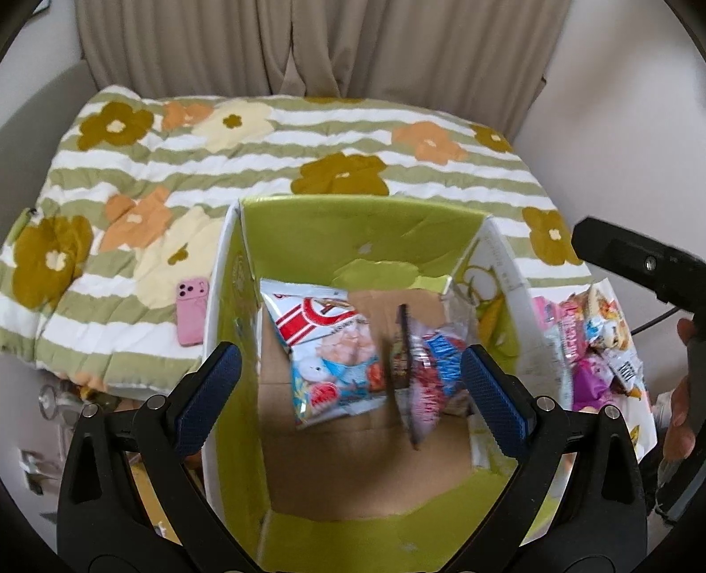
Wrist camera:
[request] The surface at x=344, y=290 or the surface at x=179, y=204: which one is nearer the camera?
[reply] the surface at x=344, y=290
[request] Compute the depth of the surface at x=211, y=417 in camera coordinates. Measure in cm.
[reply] ~8.0 cm
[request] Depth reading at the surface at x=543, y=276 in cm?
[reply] ~66.2 cm
